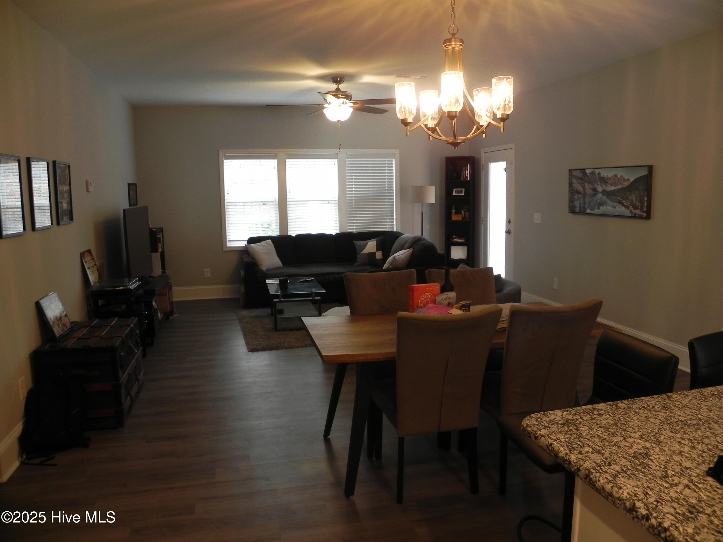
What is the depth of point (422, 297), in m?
3.303
